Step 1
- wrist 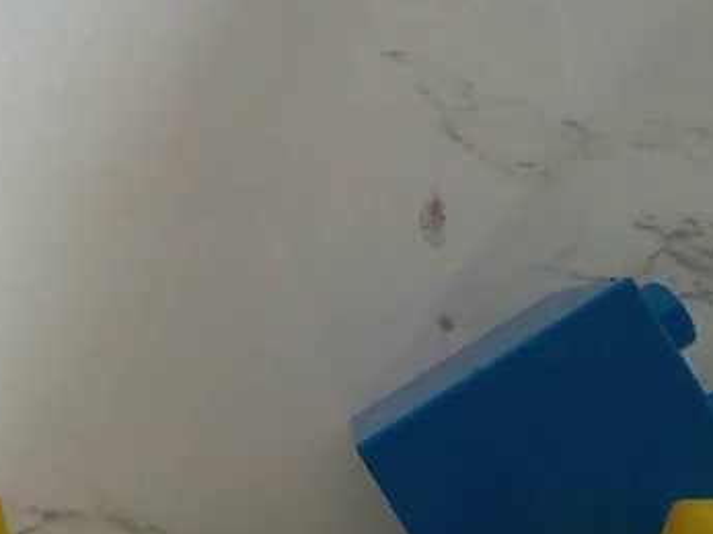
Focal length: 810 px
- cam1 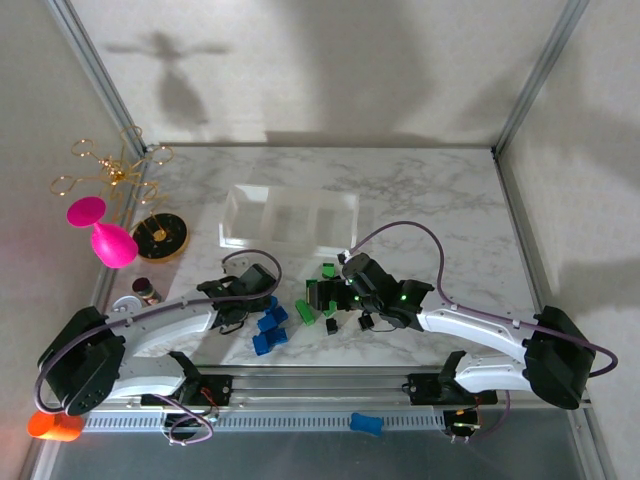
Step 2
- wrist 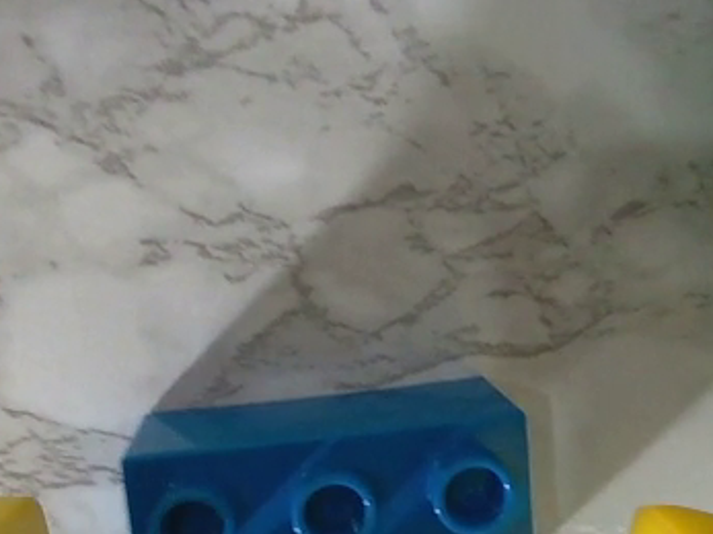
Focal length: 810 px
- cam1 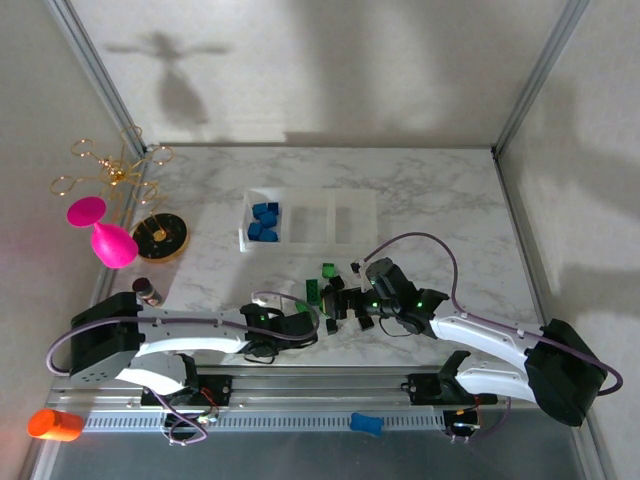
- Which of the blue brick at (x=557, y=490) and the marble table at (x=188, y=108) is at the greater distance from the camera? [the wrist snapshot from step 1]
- The marble table
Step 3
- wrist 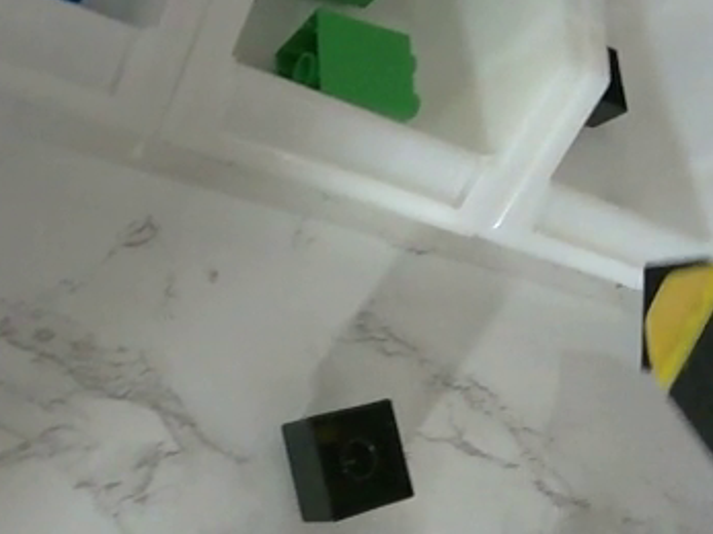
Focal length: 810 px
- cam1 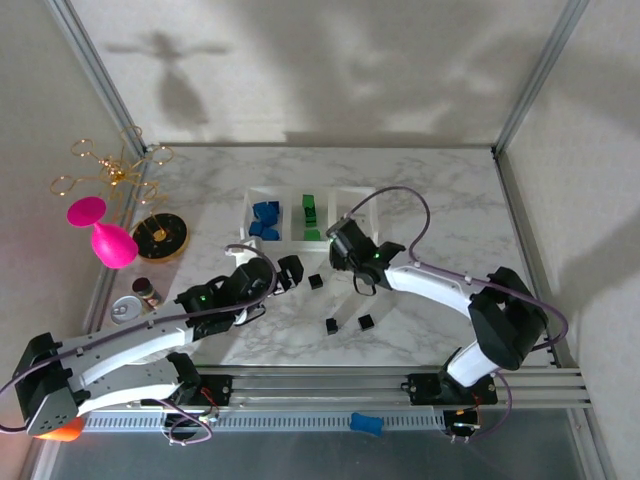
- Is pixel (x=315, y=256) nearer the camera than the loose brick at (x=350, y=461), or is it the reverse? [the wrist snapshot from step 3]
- The loose brick at (x=350, y=461)
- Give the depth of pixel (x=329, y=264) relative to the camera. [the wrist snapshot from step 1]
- 12.6cm
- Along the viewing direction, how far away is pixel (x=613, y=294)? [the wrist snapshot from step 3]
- 36.4cm
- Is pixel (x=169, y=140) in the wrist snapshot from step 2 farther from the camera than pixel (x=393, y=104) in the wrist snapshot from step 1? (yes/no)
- No
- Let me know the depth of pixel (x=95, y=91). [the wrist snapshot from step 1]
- 12.7cm
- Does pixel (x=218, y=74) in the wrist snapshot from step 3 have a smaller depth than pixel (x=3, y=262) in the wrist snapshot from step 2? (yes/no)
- No
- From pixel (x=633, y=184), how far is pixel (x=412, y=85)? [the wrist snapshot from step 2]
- 3.4cm
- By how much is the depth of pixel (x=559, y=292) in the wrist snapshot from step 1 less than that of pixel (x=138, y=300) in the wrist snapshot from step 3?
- 12.2cm
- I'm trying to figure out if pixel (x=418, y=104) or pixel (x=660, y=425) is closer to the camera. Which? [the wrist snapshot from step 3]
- Pixel (x=418, y=104)
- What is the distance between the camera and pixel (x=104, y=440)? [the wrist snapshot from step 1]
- 12.3cm
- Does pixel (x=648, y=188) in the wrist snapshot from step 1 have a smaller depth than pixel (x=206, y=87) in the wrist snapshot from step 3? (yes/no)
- Yes
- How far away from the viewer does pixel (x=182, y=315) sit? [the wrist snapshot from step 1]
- 12.5cm
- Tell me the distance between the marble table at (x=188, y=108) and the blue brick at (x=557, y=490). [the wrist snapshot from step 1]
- 7.9cm
